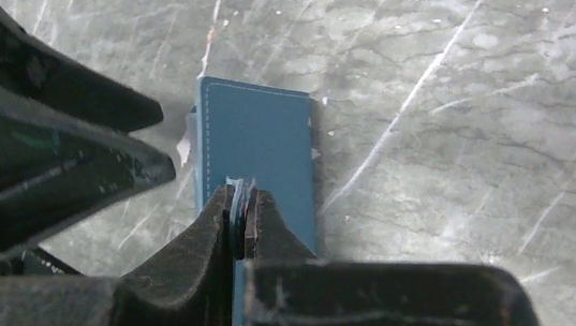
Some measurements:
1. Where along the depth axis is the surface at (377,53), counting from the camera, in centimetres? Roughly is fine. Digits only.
23
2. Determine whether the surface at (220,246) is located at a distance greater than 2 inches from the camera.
Yes
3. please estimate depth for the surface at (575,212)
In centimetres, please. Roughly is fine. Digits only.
20
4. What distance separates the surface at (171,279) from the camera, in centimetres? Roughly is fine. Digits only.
8
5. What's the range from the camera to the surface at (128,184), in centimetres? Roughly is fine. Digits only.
19
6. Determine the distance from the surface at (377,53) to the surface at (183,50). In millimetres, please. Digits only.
126
